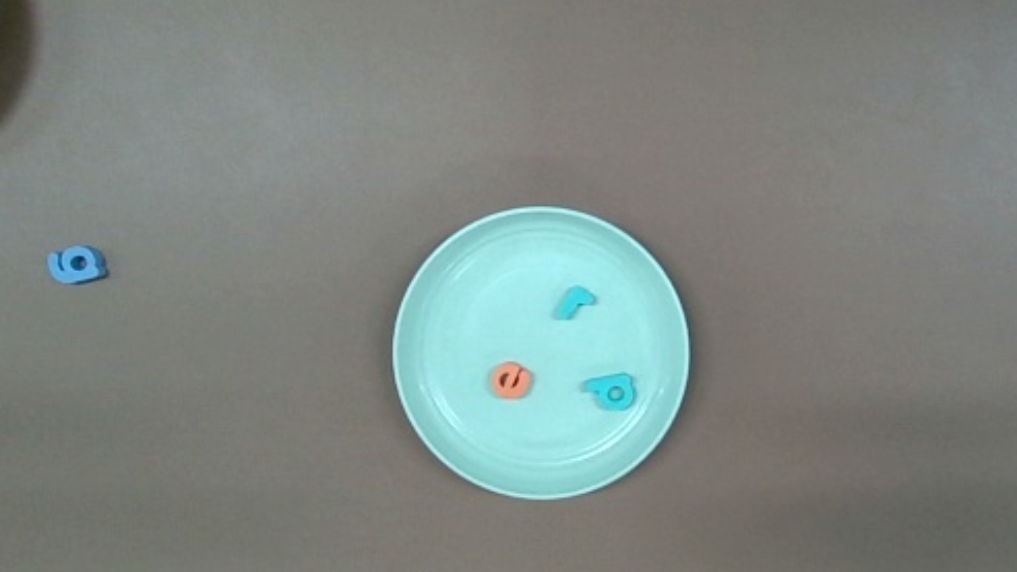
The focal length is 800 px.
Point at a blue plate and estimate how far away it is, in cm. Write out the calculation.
Pixel: (544, 290)
Opposite edges: (409, 287), (672, 418)
Span in the image = sqrt((672 - 409)**2 + (418 - 287)**2) = 294 px
Real span ~ 19.7 cm
Distance = focal length * real span / span in the image = 800 * 19.7 / 294 = 53.6 cm
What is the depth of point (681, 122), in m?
0.545
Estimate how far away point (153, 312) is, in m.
0.559
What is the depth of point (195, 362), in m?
0.563
